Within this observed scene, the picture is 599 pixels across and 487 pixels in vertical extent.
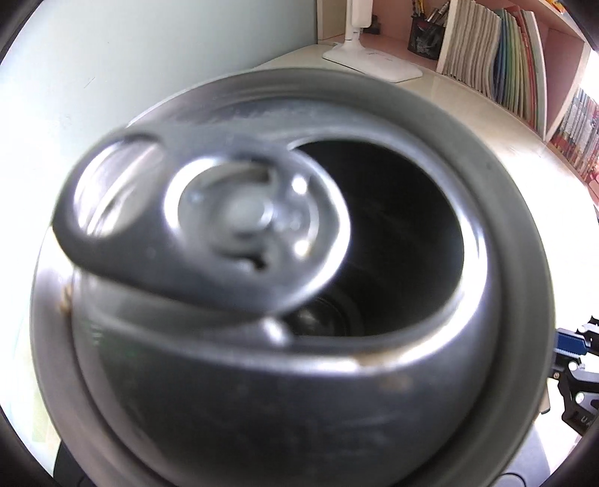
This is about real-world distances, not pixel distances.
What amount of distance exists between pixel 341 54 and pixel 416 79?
137 millimetres

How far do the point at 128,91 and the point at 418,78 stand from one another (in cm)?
42.5

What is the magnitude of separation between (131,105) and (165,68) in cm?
6.3

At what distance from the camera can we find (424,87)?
26.7 cm

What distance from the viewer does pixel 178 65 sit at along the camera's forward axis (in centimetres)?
20.7

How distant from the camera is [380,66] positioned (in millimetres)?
286

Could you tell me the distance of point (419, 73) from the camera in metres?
0.289

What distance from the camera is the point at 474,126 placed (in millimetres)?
219

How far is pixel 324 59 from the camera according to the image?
31.8cm

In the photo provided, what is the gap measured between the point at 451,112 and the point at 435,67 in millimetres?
213

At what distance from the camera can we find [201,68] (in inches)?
9.39

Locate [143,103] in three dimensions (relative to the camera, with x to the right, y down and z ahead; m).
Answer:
(-0.191, -0.159, 0.200)

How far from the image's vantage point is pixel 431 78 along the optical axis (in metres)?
0.291

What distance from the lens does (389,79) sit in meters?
0.269

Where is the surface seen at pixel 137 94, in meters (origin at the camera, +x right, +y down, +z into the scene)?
(-0.193, -0.166, 0.187)

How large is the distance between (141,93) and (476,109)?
0.480 metres

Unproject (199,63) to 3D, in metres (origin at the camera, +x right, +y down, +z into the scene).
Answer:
(-0.138, -0.233, 0.230)
